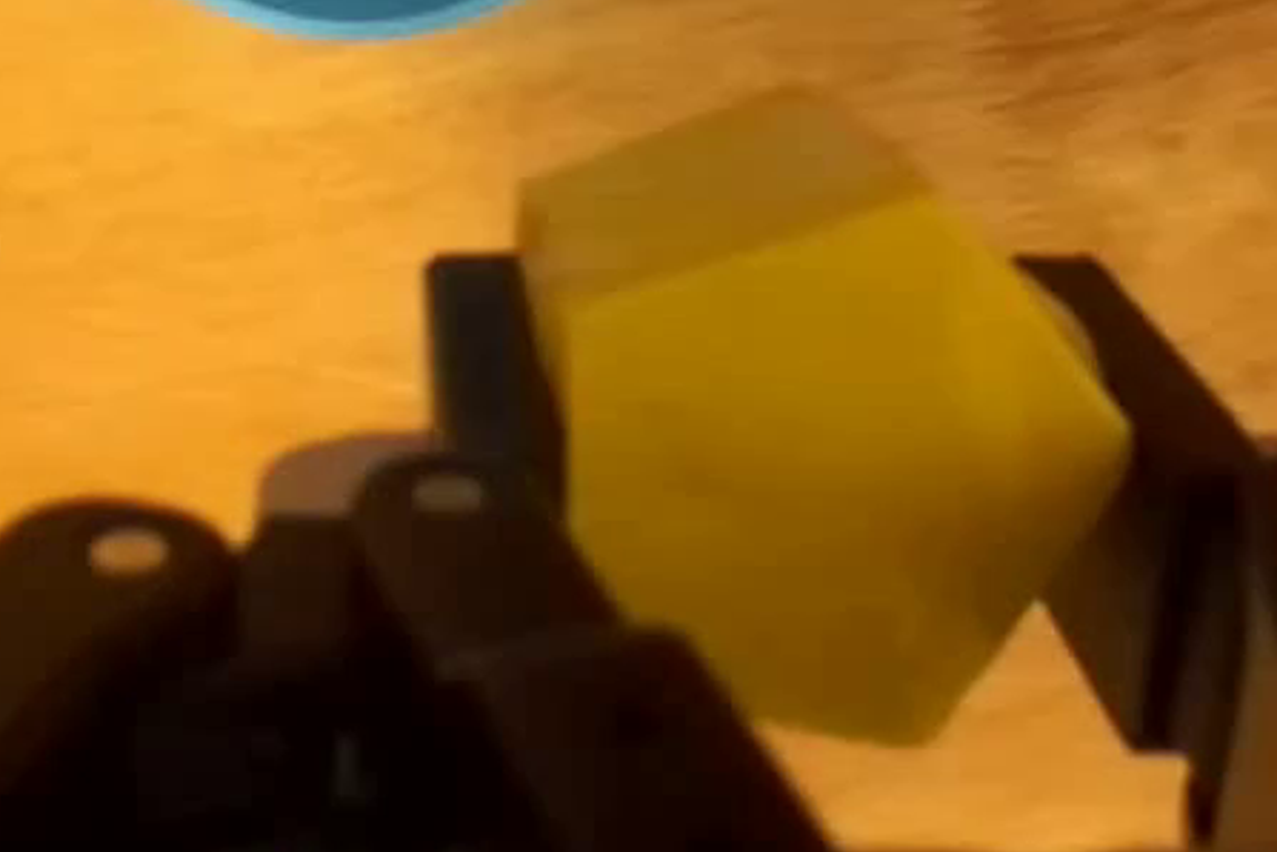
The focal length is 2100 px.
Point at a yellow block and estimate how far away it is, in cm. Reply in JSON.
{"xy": [809, 464], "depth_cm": 14.3}
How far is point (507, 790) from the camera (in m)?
0.092
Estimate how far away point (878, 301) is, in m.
0.141
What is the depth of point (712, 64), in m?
0.342
